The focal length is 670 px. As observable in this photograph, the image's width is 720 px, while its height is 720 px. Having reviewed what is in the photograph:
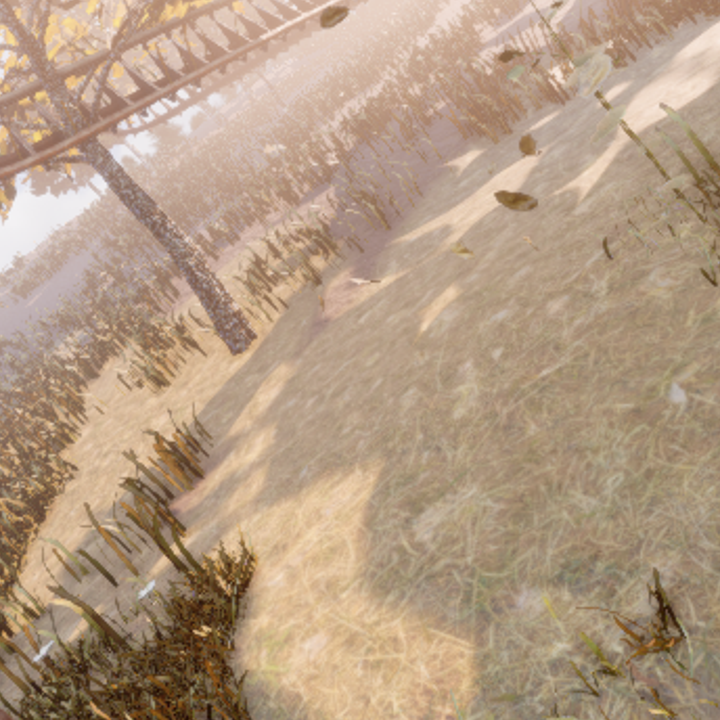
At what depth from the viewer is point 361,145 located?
24.2m

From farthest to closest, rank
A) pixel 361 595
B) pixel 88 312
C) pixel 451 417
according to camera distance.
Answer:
pixel 88 312
pixel 451 417
pixel 361 595

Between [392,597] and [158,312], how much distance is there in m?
20.2

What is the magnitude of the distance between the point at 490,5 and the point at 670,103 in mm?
17575

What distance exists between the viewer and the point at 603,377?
5.67 m

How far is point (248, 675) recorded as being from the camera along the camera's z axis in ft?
19.7

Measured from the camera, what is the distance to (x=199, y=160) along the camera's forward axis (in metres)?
50.3

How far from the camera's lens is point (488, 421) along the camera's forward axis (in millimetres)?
6462

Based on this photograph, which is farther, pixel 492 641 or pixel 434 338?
pixel 434 338

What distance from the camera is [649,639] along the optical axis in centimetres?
394

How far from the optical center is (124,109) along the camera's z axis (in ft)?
51.1

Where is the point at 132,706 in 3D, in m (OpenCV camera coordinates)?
(-1.99, 2.93, 6.42)

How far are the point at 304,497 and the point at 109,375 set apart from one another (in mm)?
17756

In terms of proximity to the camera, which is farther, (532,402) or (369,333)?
(369,333)

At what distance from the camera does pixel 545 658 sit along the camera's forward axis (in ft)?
14.1

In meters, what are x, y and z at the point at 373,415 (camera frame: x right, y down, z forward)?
(0.16, 0.61, 8.56)

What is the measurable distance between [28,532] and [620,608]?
16.3m

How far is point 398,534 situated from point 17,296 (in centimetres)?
5611

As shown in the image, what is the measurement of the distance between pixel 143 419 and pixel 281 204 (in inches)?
433

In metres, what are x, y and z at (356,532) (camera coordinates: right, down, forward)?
(-0.04, 1.53, 6.63)

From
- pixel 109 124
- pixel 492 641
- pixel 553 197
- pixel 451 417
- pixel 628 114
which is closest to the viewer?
pixel 492 641

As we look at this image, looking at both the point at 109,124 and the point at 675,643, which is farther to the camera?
the point at 109,124

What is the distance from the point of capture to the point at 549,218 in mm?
9388
